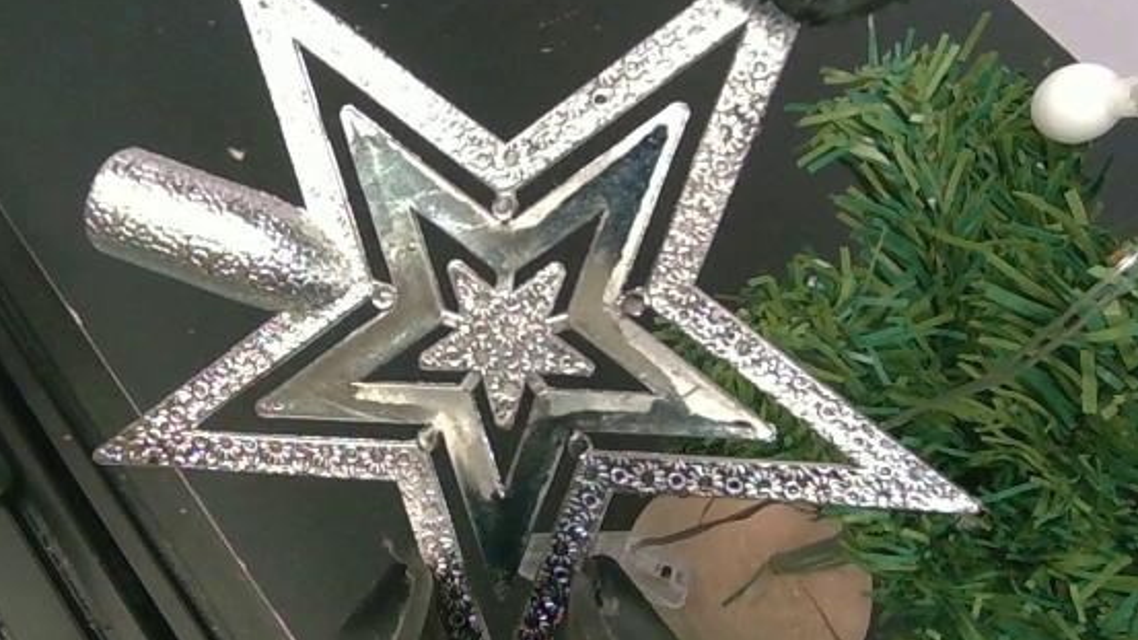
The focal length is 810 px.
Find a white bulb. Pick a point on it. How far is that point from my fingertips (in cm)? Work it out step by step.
Where the fingertips would meet: at (502, 599), depth ~ 9.6 cm
White bulb: at (1079, 101), depth ~ 15.5 cm
Ahead = object depth - fingertip depth = 15.5 - 9.6 = 5.9 cm
Right of the fingertips ~ 11.4 cm
Down from the fingertips ~ -7.6 cm
Distance = sqrt(ahead**2 + right**2 + down**2) = sqrt(5.9**2 + 11.4**2 + (-7.6)**2) = 14.9 cm
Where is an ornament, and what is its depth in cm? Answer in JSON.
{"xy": [513, 317], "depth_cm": 8.3}
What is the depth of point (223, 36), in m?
0.448
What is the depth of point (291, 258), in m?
0.079
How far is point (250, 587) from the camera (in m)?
0.336
